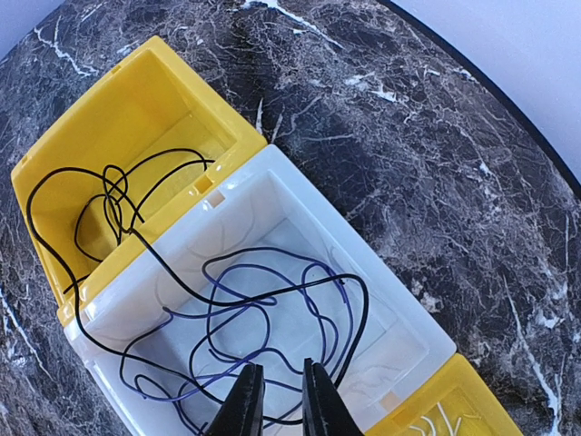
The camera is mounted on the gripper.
Q1. please estimate depth for the point at (500, 243)
I need it in centimeters. Round it. Answer in JSON.
A1. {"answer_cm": 18}

Q2. What distance is the point at (278, 245) from the camera at? I need it in centimeters. Round it. Answer in JSON.
A2. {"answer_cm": 20}

Q3. How far are the point at (500, 243) and the point at (50, 394) from each other? I need it in centimeters. Round it. Answer in JSON.
A3. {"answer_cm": 39}

Q4. What's the extra depth of the point at (54, 28) beyond the point at (169, 194)? I need it in centimeters. Round it. Answer in JSON.
A4. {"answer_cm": 11}

Q5. What distance is the point at (363, 191) from the camera at? I need it in centimeters. Round it. Answer in JSON.
A5. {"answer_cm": 21}

